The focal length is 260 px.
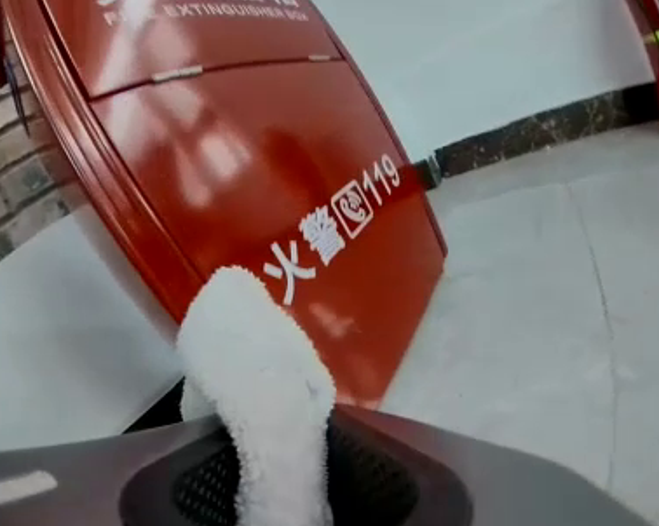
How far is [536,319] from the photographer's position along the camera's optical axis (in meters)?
0.23

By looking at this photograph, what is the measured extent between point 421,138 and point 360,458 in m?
0.88

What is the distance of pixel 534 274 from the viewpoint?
0.28 m

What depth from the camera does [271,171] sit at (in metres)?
0.18

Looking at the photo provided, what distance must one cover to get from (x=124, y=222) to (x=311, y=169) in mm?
139

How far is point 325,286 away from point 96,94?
0.19m

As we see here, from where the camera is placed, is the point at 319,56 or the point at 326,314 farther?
the point at 319,56

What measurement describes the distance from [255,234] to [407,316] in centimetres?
18.5

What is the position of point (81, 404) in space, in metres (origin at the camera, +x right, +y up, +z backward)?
(-0.292, -0.167, -0.208)

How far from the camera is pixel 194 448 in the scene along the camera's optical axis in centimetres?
5.8

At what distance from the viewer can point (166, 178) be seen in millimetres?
124

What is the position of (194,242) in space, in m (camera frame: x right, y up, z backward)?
(-0.073, 0.011, -0.131)

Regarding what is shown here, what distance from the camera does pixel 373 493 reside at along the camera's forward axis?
0.06m

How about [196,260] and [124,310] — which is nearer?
[196,260]

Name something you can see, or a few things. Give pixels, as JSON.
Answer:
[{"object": "white cloth", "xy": [265, 415]}]

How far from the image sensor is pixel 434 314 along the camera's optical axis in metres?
0.31

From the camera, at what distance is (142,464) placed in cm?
4.3

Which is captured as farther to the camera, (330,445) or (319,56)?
(319,56)
